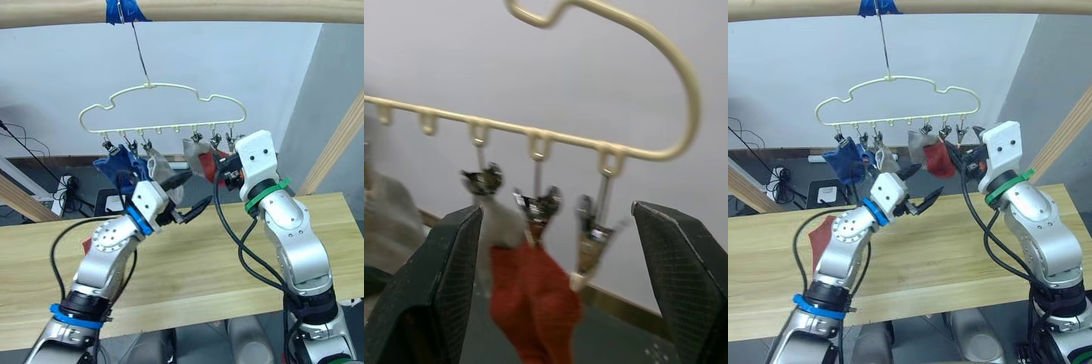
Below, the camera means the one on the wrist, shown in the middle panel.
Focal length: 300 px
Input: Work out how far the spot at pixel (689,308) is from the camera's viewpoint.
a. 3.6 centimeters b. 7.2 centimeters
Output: b
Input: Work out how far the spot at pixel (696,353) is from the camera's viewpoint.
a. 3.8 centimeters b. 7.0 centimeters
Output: b
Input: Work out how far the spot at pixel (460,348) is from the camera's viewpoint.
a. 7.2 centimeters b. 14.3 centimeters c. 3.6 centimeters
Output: a
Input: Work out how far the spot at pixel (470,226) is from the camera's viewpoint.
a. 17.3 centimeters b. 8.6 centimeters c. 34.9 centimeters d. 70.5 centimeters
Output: b
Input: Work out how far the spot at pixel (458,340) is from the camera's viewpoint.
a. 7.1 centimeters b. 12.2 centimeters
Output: a
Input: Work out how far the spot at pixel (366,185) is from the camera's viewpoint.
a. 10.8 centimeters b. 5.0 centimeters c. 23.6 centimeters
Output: c
